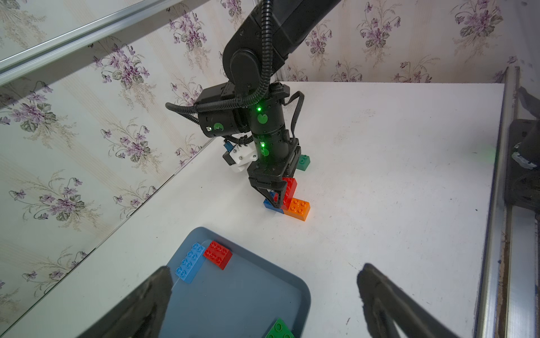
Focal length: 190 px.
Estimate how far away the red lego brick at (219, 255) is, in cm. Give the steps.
Physical size ≈ 5.1 cm
Opposite edges: (208, 247), (228, 261)
Apparent size = √((228 − 208)² + (261 − 247)²) = 24 px
Distance from the camera = focal length × physical size / apparent size = 190 × 5.1 / 24 = 40.4 cm
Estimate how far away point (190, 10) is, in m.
0.605
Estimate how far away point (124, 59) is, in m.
0.517
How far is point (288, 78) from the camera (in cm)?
92.7
